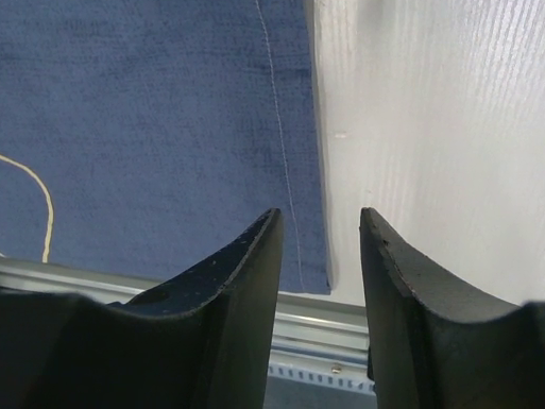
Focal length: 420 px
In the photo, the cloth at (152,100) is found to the left of the gripper.
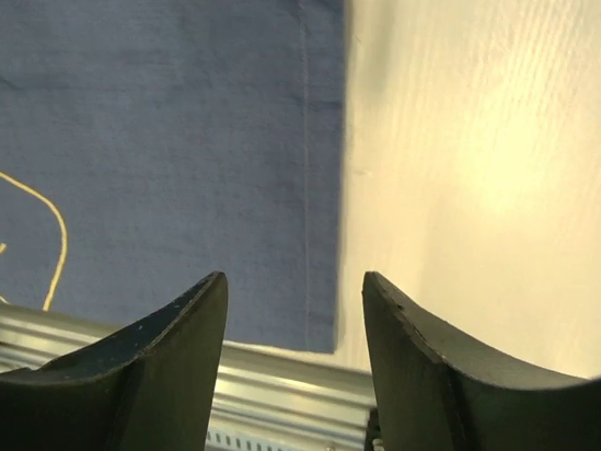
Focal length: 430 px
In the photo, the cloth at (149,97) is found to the left of the gripper.
